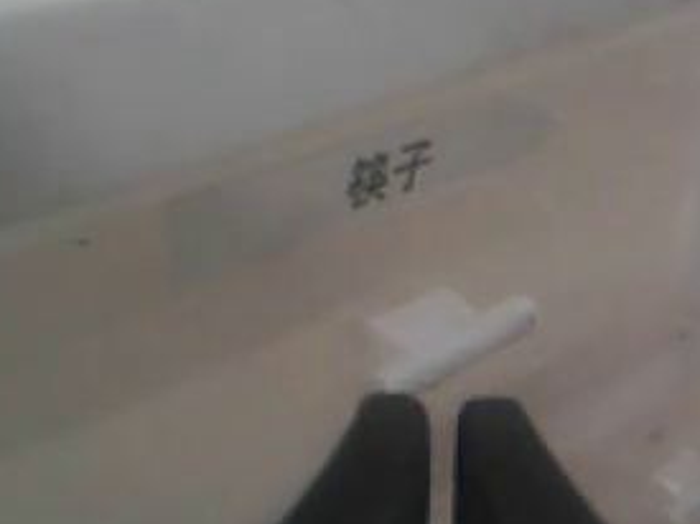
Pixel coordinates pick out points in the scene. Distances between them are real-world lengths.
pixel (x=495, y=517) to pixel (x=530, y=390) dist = 4 in
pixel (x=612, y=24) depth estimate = 5 in
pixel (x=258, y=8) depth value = 4 in
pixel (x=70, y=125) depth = 4 in
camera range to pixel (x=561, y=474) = 4 in
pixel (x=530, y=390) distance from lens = 7 in
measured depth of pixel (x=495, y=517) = 4 in
